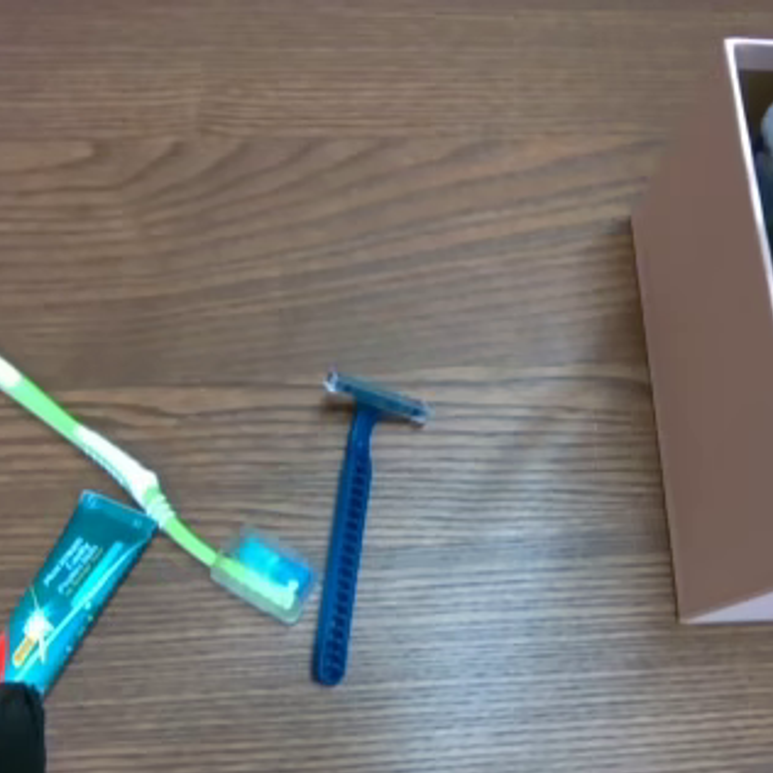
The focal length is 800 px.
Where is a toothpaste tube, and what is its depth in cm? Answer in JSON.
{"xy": [106, 536], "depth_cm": 28.5}
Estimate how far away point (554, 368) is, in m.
0.334
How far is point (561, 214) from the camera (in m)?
0.361
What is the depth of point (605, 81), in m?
0.390
